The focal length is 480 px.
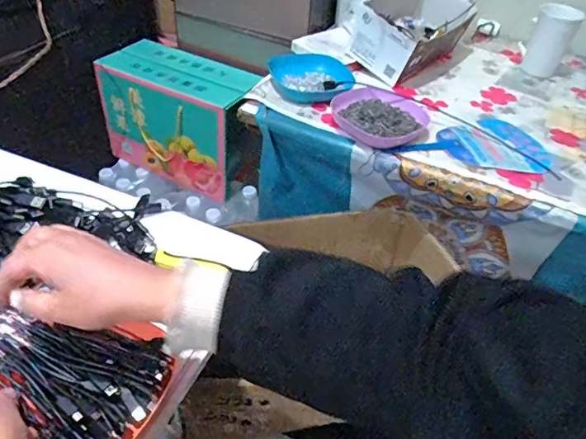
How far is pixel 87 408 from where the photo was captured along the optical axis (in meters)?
0.385

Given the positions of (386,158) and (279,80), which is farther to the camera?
(279,80)

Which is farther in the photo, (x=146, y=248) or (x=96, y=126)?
(x=96, y=126)

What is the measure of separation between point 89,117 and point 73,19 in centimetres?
20.1

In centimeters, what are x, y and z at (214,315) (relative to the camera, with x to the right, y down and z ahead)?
(-5.7, 6.9, 34.3)

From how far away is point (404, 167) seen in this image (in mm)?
705

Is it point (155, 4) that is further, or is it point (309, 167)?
point (155, 4)

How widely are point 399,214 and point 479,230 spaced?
0.129m

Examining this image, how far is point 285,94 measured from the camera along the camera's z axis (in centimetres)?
79.0

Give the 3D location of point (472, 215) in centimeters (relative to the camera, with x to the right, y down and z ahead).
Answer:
(27.6, -0.6, 73.2)

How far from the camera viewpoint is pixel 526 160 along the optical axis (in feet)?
2.344

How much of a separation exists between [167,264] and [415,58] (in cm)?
56.5

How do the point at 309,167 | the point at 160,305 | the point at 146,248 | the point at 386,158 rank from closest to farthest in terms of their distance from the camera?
the point at 160,305, the point at 146,248, the point at 386,158, the point at 309,167

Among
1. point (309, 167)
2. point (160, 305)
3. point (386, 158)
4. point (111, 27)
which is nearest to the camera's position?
point (160, 305)

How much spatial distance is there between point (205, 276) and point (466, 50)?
0.848m

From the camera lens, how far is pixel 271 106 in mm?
769

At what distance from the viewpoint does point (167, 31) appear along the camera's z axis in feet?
3.528

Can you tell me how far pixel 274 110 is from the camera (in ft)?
2.475

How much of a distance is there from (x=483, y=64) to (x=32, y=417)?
37.53 inches

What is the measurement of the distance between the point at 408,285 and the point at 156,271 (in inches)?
7.36

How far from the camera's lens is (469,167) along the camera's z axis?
70.1 cm

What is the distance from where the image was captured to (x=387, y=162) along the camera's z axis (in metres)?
0.705

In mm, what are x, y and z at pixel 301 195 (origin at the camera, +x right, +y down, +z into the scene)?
(15, -43, 844)
